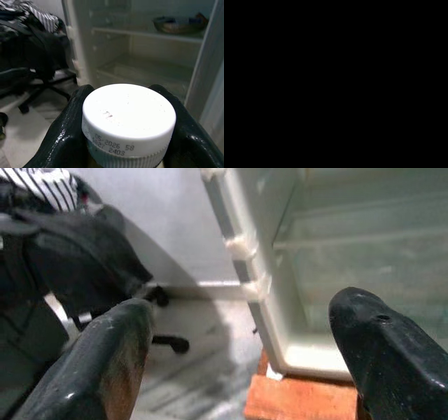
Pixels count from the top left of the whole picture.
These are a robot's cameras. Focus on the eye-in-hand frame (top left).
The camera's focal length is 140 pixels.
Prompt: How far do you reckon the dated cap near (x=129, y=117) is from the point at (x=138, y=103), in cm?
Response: about 0.9 cm

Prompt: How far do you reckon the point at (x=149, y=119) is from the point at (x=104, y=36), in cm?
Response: about 61.1 cm

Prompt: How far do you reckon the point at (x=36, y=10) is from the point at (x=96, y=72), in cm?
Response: about 73.3 cm

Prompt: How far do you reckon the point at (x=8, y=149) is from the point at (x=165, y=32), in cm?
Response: about 108.9 cm

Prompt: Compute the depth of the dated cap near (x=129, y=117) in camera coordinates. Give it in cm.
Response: about 5.6 cm

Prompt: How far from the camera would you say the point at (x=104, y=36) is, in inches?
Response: about 24.6 in

